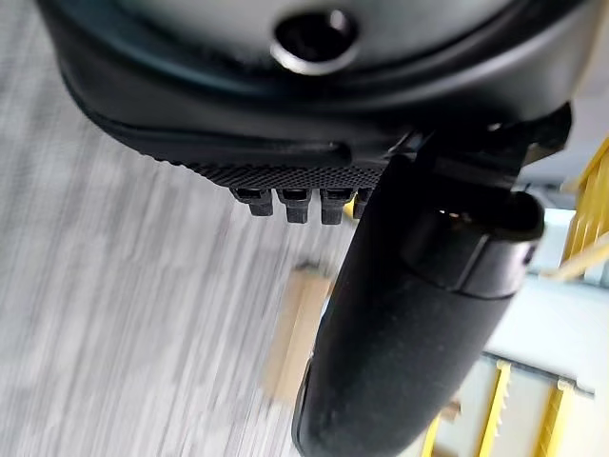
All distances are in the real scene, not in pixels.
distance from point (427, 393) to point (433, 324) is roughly 2.2 cm
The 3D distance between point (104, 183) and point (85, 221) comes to 8.3 cm.
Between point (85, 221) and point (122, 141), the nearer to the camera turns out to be point (122, 141).
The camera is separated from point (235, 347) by 107.2 cm.
